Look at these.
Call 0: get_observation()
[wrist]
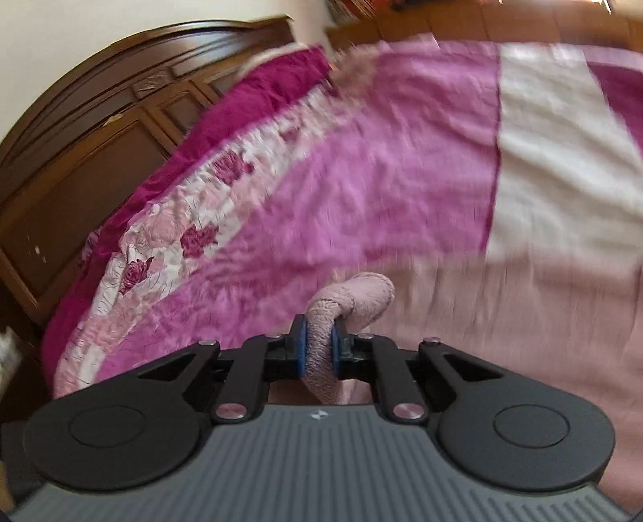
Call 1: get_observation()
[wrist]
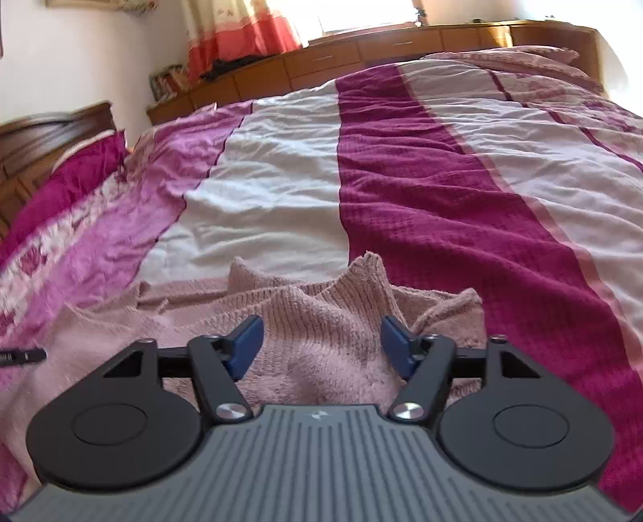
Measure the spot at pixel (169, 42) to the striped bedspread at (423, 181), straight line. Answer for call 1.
273.9 centimetres.

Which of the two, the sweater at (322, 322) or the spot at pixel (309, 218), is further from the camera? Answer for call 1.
The spot at pixel (309, 218).

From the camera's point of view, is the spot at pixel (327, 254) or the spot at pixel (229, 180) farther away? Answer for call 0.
The spot at pixel (229, 180).

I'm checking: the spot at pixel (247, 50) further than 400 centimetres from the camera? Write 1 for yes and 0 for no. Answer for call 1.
0

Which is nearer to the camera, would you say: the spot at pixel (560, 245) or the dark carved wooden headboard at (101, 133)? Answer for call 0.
The spot at pixel (560, 245).

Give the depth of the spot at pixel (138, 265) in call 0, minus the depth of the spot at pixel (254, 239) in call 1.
20.1 centimetres.

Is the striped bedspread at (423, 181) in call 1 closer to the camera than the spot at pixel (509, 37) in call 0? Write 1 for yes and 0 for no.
1

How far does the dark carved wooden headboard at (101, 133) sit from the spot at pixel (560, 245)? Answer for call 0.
117.9 centimetres.

